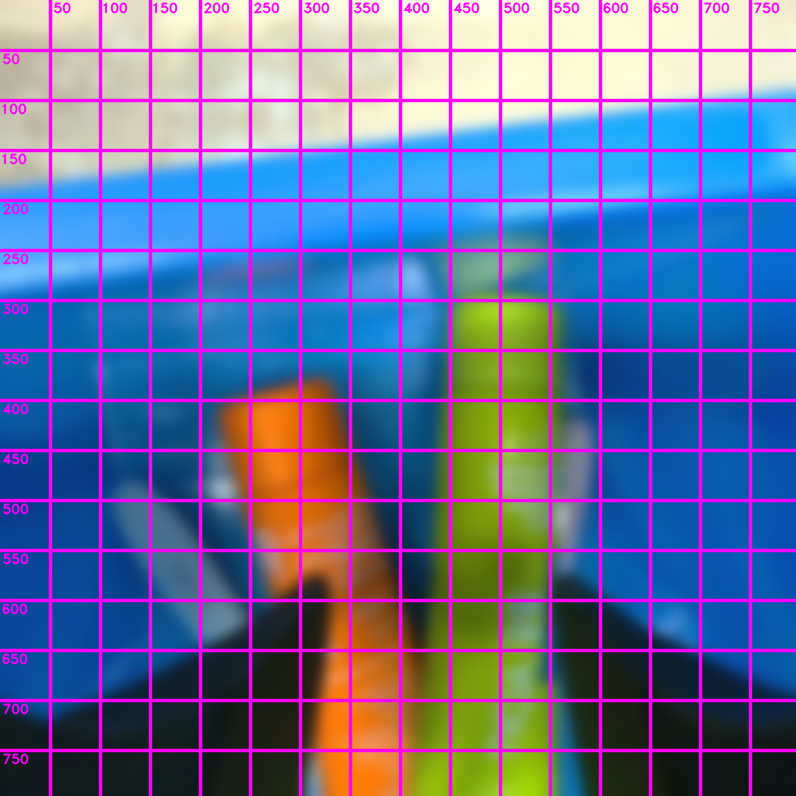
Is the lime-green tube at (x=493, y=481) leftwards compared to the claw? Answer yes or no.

No.

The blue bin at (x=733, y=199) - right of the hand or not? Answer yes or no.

Yes.

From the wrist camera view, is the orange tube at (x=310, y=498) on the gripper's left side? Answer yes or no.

Yes.

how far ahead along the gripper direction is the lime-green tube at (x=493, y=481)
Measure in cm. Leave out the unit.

2.7

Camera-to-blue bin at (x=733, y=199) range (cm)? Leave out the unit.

9.1

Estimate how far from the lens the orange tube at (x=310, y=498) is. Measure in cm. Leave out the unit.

16.5

